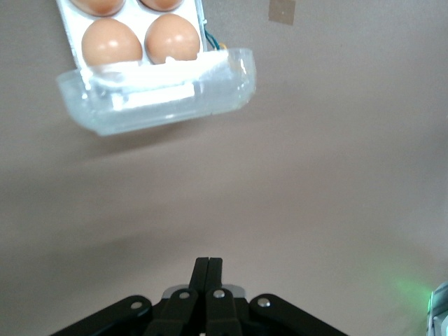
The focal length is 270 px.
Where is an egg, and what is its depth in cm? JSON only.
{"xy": [109, 41], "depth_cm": 19.0}
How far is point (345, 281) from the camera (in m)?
0.401
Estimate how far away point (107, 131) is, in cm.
19.5
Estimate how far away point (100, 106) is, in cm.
18.6
